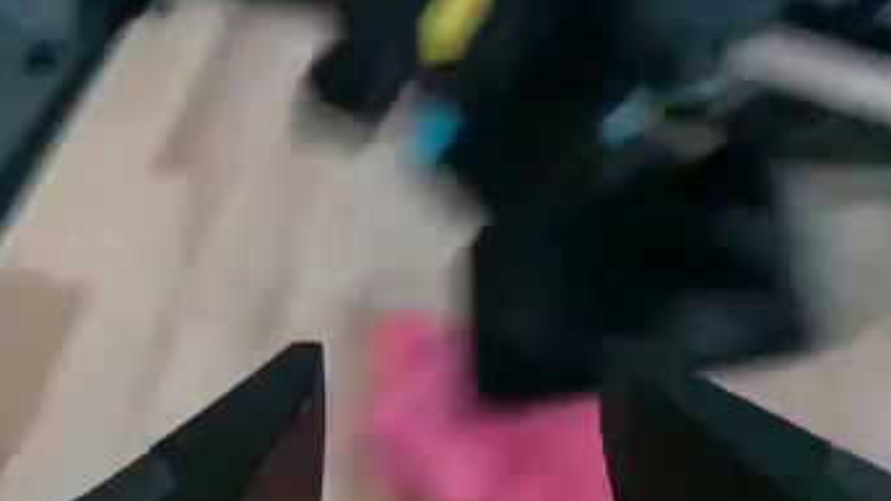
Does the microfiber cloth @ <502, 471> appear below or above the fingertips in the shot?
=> below
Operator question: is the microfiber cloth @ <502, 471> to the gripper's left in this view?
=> no
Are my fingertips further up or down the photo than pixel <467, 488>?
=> up
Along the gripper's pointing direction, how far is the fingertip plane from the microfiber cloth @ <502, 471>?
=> 8.8 inches
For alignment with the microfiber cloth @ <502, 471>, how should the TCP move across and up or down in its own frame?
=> 1.5 inches right and 7.0 inches down
